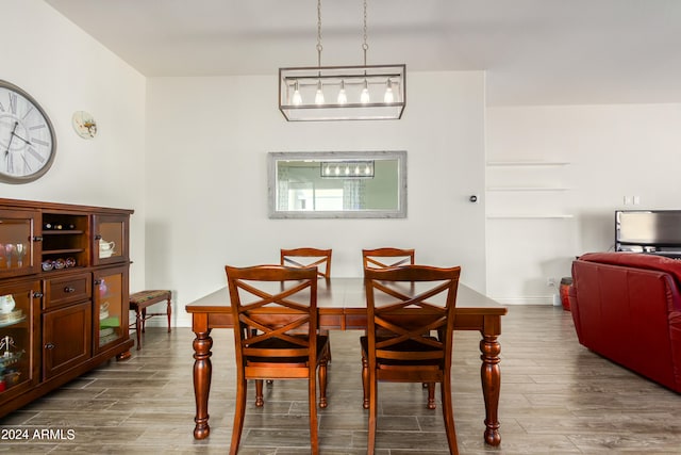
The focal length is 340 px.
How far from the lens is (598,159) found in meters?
4.70

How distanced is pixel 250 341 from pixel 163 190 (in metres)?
2.82

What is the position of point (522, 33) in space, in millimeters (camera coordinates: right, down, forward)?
(1576, -1673, 2898)

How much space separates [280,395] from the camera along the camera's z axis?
220 cm

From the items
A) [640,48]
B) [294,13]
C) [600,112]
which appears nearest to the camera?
[294,13]

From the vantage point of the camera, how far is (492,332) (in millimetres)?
1625

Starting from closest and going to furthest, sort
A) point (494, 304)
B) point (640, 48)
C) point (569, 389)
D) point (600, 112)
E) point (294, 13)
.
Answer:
point (494, 304), point (569, 389), point (294, 13), point (640, 48), point (600, 112)

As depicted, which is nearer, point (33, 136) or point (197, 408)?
point (197, 408)

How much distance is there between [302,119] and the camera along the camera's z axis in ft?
7.30

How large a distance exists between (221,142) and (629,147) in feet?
17.8

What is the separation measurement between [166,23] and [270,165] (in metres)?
1.51

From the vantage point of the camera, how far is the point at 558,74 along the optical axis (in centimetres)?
368

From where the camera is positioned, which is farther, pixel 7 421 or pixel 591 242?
pixel 591 242

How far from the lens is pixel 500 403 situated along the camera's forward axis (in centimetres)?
210

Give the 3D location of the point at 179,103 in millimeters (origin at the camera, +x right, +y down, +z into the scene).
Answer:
(-1807, -1384, 3762)

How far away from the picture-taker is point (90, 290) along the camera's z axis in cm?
242

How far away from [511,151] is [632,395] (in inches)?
136

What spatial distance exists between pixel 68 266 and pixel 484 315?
2655mm

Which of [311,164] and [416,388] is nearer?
[416,388]

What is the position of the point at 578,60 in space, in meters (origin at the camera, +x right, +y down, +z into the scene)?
(2.39, -1.68, 3.38)

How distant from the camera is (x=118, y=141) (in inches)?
133

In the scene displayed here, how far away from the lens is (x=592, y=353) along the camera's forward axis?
288cm

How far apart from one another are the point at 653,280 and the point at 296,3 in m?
3.13
